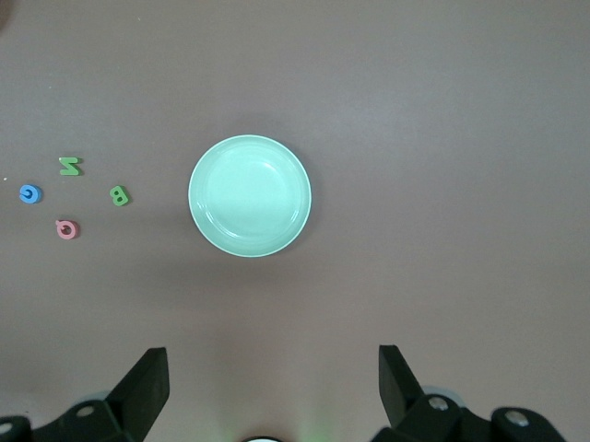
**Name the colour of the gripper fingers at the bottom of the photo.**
The gripper fingers are black.

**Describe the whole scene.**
A round, mint-green plate sits on a plain grey-brown surface, with four small colourful letter-like pieces scattered to its left. Two black gripper fingers reach in from the bottom corners, and part of a round, dark-rimmed object shows at the bottom edge between them.

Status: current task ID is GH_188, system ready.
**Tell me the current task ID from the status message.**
The current task ID is GH_188.

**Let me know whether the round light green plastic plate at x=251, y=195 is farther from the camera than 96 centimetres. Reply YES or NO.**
NO

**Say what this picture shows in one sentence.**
The picture shows a pale green plate and a few small coloured letters on a plain surface, with black gripper parts at the bottom.

